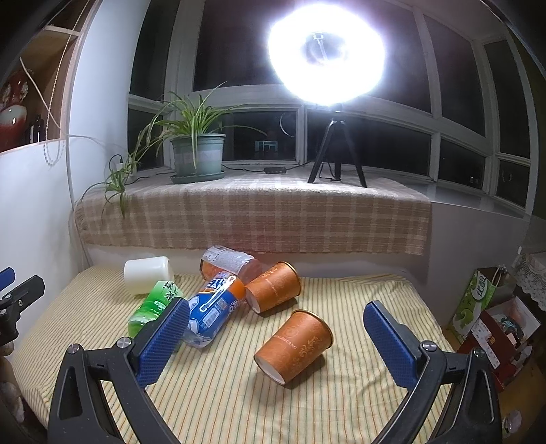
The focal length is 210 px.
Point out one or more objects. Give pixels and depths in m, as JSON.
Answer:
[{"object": "white cup", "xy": [147, 273], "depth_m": 0.348}, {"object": "plaid-covered sill", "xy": [252, 211], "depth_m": 0.395}, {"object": "blue bottle", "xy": [213, 308], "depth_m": 0.278}]

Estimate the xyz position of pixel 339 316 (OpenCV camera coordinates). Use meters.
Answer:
(0.111, 0.136, 0.332)

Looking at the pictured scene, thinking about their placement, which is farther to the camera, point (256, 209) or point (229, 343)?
point (256, 209)

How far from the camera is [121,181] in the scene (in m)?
0.336

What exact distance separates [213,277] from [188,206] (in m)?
0.151

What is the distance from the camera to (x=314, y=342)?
22.6 centimetres

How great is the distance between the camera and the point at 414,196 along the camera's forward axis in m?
0.379

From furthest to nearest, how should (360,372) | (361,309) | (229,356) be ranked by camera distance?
(361,309)
(229,356)
(360,372)

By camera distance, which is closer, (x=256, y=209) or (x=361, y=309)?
(x=361, y=309)

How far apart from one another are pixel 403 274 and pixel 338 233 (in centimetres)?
22.3

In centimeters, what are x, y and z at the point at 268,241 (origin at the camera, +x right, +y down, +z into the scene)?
(-1.2, 0.9, 42.1)

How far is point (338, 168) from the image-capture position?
1.676 feet

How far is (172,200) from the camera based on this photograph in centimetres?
39.3

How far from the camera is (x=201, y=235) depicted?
0.423 metres

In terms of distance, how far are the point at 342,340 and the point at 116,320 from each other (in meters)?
0.400

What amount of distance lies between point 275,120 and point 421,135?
93.5 cm

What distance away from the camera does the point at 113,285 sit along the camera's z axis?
0.380 metres

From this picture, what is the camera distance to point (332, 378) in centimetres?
22.1
